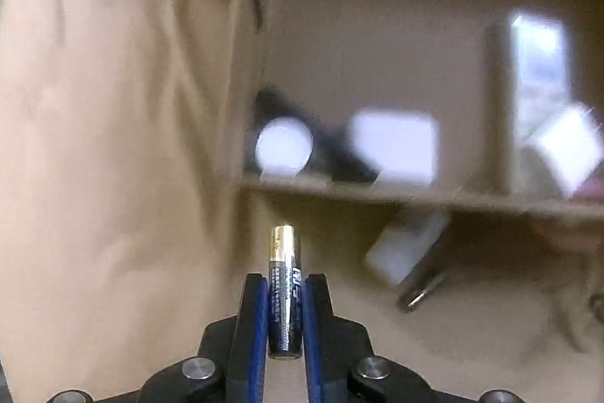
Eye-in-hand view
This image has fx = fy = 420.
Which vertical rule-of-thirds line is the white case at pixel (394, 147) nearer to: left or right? right
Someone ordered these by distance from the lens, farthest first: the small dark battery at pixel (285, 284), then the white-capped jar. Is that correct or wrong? wrong
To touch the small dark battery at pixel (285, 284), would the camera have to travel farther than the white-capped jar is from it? no
